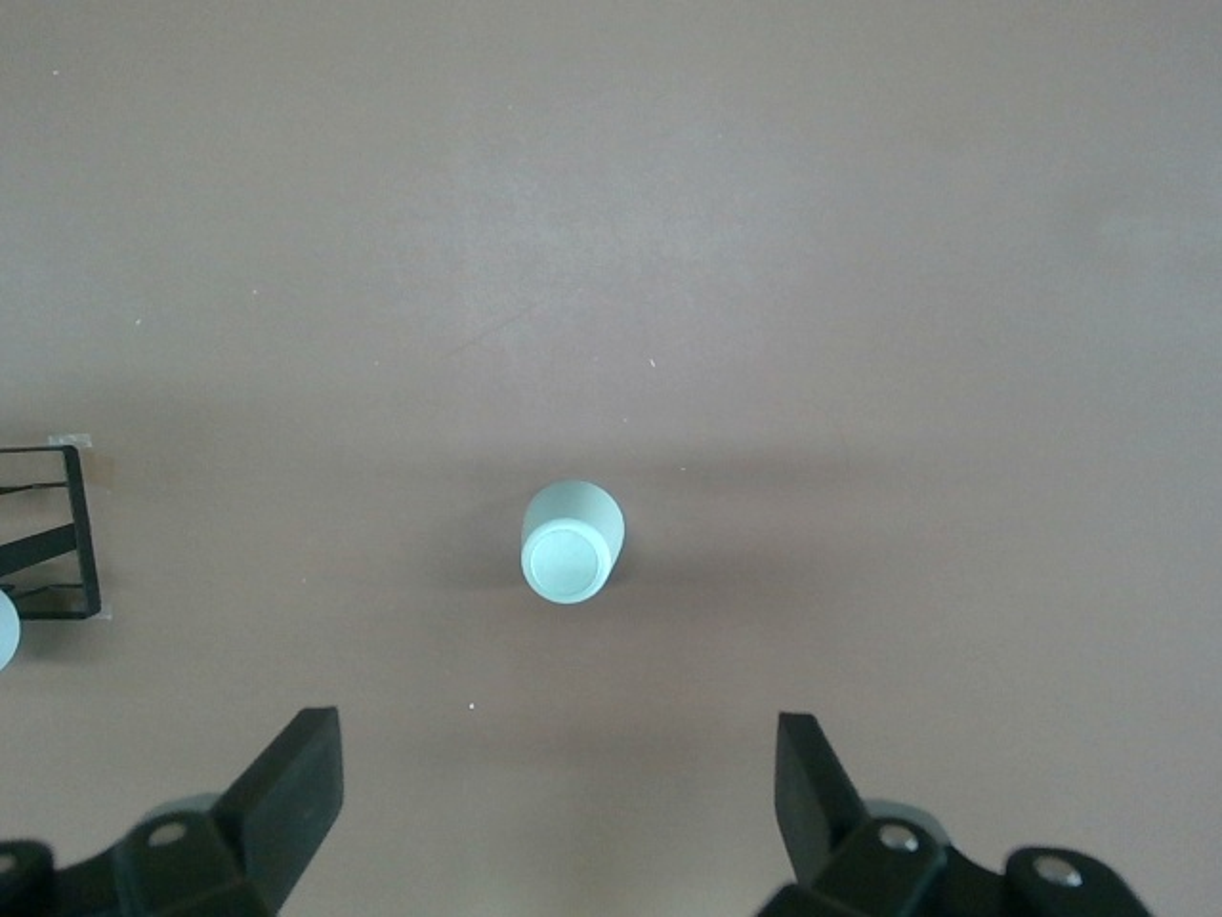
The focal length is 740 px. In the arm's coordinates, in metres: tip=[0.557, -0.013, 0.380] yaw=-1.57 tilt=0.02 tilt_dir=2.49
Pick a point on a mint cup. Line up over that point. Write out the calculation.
Mint cup: at (571, 543)
Where the gripper would land: (603, 473)
Gap right in the image ≈ -0.018 m
Gap up in the image ≈ -0.031 m
Image right, in the arm's axes = (cos(yaw), sin(yaw)) = (cos(-1.57), sin(-1.57)) = (0.001, -1.000)
Image up, in the arm's axes = (-sin(yaw), cos(yaw)) = (1.000, 0.001)
Move = gap right × image right + gap up × image up = -0.018 × (0.001, -1.000) + (-0.031) × (1.000, 0.001) = (-0.031, 0.018) m
Goal = tip + move = (0.557, -0.013) + (-0.031, 0.018) = (0.526, 0.005) m
Distance to move = √((-0.031)² + 0.018²) = 0.036 m
Lined up already (within 0.02 m)? 0.036 ≥ 0.02, so no
